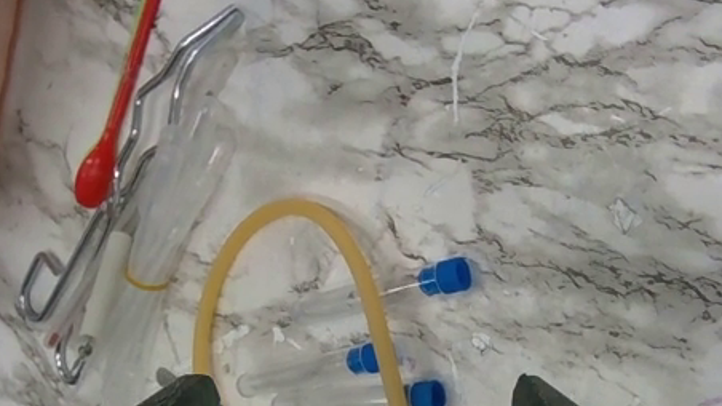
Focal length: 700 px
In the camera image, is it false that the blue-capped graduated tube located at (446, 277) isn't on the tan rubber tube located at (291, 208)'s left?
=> no
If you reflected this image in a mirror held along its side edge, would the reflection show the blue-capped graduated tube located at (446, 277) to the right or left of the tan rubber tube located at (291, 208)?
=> left
